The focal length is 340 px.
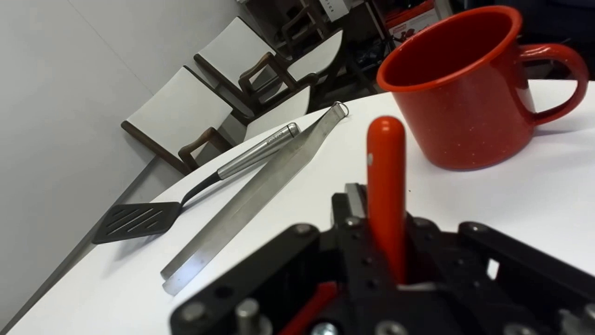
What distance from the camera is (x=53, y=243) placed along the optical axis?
1.18m

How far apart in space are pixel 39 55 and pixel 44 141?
12.88 inches

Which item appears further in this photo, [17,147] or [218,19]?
[218,19]

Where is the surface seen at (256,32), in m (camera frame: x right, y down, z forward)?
(-0.263, -0.877, 2.212)

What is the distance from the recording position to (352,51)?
2465mm

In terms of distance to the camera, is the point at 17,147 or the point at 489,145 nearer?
the point at 489,145

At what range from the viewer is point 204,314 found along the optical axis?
0.08 m

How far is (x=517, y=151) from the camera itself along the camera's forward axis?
0.23 meters

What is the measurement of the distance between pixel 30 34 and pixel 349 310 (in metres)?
1.62

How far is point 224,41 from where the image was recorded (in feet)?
6.60

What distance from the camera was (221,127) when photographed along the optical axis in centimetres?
196.3

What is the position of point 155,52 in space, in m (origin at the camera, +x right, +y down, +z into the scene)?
(-0.706, -0.570, 1.696)

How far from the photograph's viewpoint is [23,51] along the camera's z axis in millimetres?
1225

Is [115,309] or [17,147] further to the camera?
[17,147]

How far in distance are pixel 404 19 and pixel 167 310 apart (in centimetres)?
222.2

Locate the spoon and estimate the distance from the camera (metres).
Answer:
[386,176], 0.115 metres

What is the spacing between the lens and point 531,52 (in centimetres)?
19.6

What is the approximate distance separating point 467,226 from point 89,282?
0.54 metres
